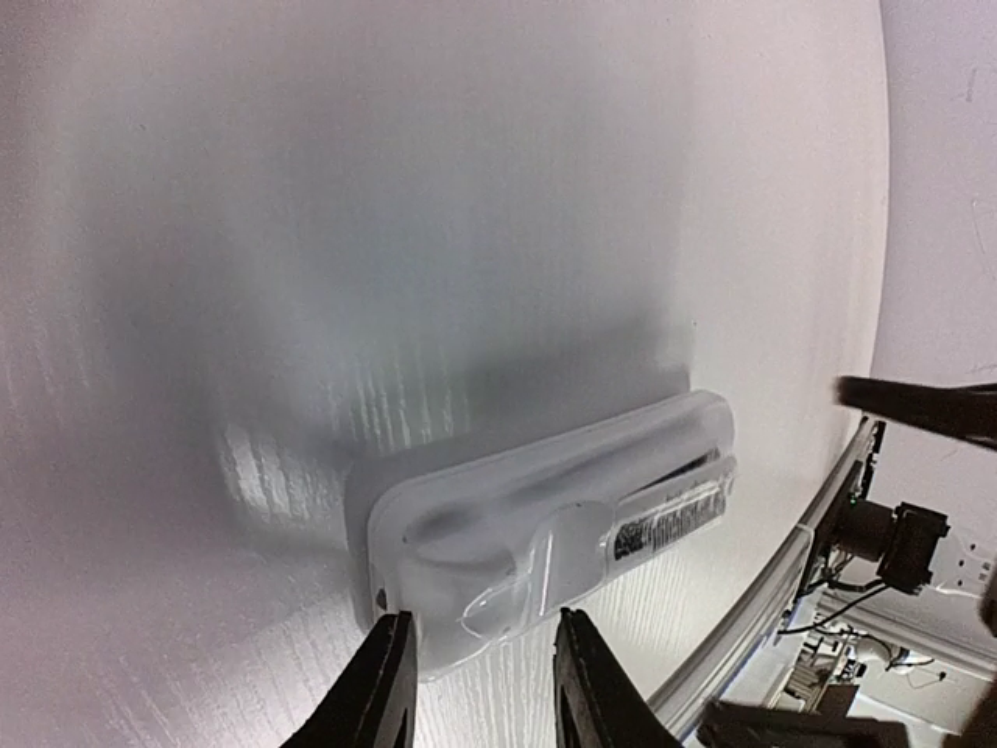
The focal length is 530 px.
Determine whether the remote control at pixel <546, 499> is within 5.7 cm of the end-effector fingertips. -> yes
